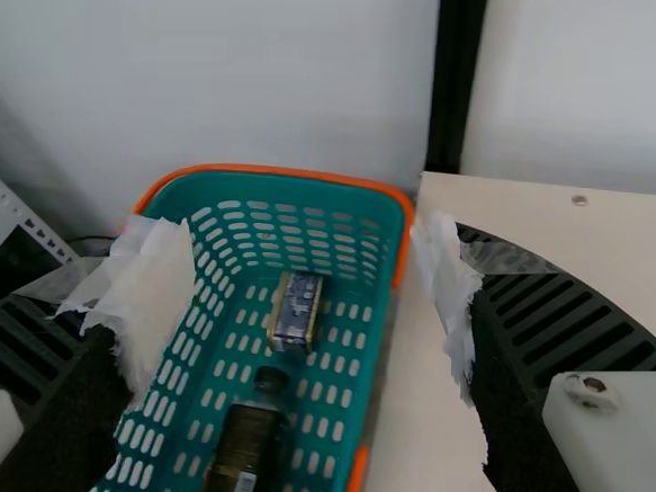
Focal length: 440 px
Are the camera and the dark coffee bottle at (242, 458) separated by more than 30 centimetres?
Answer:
yes
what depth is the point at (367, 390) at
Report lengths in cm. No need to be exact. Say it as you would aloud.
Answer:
thirty-one centimetres
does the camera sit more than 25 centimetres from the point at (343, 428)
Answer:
yes
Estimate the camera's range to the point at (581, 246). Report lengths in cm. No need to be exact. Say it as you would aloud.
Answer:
forty-three centimetres
